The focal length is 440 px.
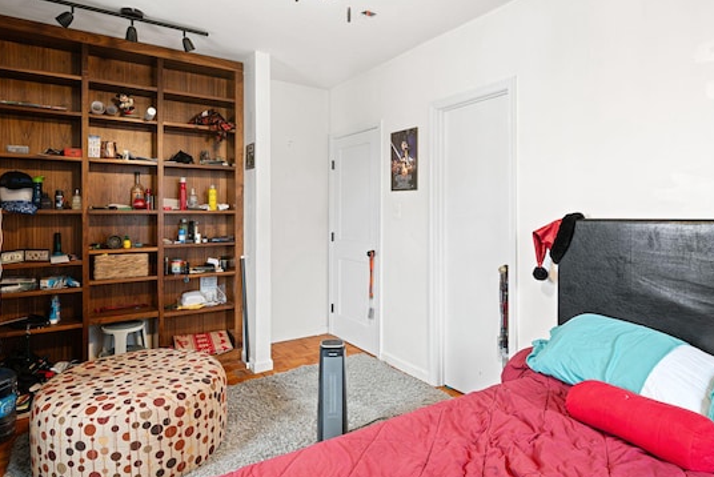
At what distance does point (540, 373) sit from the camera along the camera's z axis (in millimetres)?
2032

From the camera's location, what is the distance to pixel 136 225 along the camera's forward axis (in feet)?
11.8

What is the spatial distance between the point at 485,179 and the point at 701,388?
170 centimetres

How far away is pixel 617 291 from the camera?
210cm

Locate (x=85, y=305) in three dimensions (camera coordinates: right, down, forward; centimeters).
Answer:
(-199, 49, 320)

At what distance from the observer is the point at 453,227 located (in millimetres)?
3193

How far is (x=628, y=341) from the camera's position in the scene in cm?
181

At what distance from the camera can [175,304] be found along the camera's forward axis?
3758 millimetres

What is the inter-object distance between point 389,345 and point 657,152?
8.06 ft

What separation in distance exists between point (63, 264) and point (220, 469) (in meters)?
1.99

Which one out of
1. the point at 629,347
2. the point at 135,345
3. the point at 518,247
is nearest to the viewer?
the point at 629,347

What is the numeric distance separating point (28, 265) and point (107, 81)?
1433 mm

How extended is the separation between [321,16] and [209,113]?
1.37m

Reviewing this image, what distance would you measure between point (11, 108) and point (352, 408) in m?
3.07

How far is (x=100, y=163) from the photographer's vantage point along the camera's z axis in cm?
334

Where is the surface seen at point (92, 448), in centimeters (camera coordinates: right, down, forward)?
(-115, 91, 190)

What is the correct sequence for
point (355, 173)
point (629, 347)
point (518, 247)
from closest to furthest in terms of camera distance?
point (629, 347) → point (518, 247) → point (355, 173)

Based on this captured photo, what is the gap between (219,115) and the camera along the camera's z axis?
377 centimetres

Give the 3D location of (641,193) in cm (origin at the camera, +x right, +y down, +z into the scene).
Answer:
(133, -21, 209)

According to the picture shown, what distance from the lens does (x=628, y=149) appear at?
2.13 metres

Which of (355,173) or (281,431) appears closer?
(281,431)
